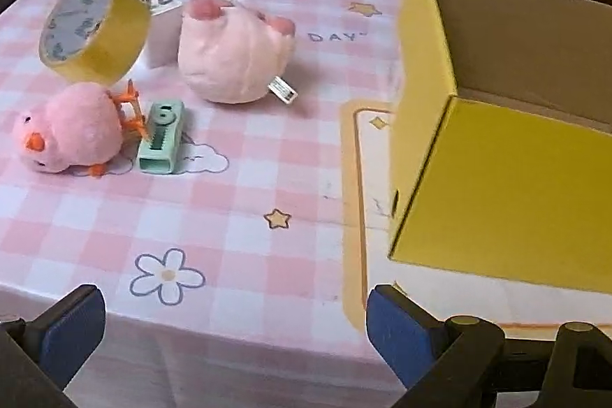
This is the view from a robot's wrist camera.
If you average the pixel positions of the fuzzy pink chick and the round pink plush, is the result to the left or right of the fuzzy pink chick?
Right.
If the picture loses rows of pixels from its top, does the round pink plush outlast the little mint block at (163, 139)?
No.
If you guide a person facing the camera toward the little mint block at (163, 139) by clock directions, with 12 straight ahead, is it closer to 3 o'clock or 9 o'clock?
3 o'clock.
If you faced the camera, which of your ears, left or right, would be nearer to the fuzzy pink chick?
Right.
